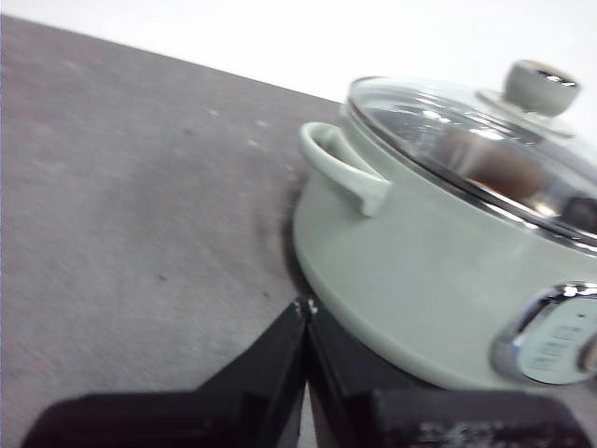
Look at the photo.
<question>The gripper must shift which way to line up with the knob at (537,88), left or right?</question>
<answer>right</answer>
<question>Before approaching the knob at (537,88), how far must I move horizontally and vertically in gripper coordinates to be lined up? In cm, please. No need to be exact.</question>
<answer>right 14cm, up 6cm</answer>
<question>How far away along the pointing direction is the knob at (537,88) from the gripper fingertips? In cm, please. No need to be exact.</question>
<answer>~16cm</answer>
